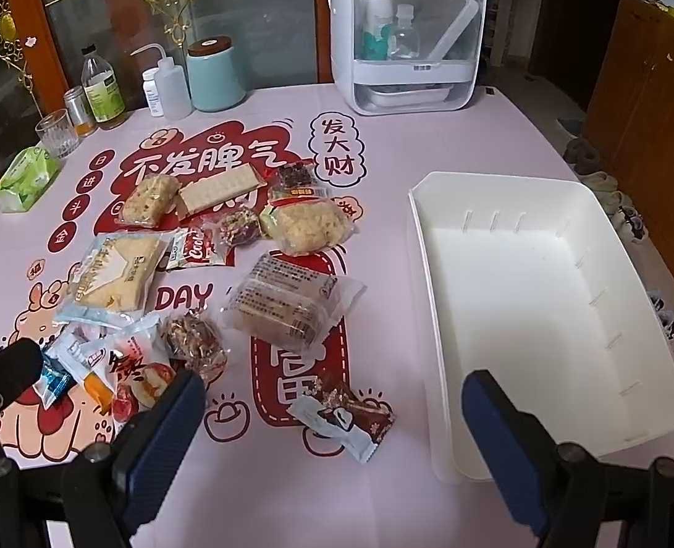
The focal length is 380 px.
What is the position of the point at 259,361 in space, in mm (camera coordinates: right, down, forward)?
(-76, 86, 360)

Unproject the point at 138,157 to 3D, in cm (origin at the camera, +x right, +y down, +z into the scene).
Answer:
(-35.7, -20.8, 58.9)

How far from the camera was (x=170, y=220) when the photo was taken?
483 millimetres

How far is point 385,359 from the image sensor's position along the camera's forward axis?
1.181 feet

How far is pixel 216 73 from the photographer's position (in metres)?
0.610

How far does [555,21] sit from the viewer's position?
2.162m

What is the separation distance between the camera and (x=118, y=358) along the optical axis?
1.040 feet

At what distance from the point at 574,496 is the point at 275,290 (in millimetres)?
325

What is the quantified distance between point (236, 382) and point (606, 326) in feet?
1.348

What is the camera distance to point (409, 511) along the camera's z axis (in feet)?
0.883

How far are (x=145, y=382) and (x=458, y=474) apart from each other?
26.8 centimetres

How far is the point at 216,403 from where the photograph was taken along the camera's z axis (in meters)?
0.332

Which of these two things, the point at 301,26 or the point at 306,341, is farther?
the point at 301,26

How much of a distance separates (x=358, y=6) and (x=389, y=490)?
636mm

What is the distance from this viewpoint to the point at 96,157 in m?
0.606

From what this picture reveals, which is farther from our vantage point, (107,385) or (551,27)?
(551,27)

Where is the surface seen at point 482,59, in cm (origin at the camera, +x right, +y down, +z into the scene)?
(109.4, -159.6, 234.3)

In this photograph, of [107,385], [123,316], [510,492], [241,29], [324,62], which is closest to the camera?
[510,492]

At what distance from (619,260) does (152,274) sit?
1.762 feet

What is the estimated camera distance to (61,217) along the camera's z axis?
502 millimetres

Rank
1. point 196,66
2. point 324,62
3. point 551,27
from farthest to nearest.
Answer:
1. point 551,27
2. point 324,62
3. point 196,66

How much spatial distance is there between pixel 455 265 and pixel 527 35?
322.5 centimetres

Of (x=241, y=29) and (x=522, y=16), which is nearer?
(x=241, y=29)
